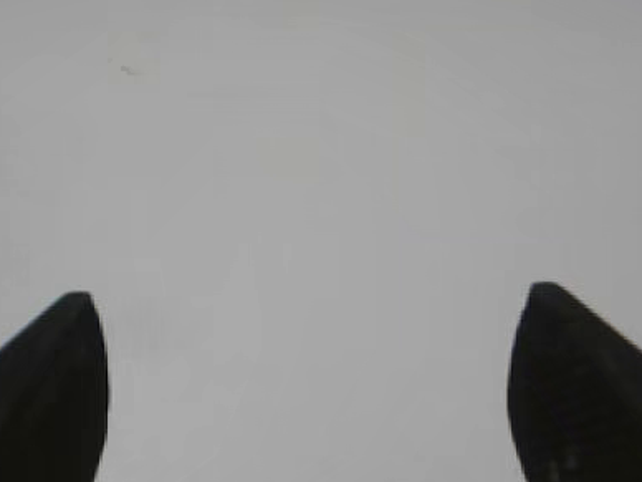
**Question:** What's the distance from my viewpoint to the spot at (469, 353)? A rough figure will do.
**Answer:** The depth is 35 cm.

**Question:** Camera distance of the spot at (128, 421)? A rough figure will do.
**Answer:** It's roughly 32 cm from the lens.

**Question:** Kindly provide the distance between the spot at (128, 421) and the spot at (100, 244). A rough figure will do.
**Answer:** Roughly 9 cm.

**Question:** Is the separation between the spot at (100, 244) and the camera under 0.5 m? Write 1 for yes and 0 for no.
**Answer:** 1

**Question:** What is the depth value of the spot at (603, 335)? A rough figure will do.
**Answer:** About 10 cm.

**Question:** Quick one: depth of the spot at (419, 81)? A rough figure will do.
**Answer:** It's about 44 cm away.

